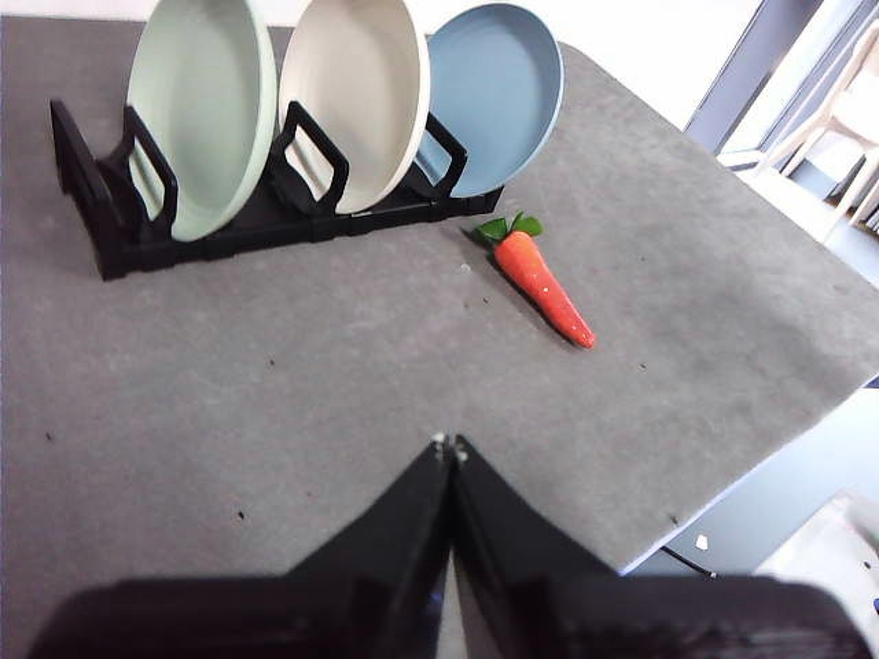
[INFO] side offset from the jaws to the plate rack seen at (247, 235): Left 7 in
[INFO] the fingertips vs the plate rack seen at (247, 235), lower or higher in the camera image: Lower
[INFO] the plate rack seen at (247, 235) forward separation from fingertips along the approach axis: 16 in
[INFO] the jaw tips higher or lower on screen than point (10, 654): Higher
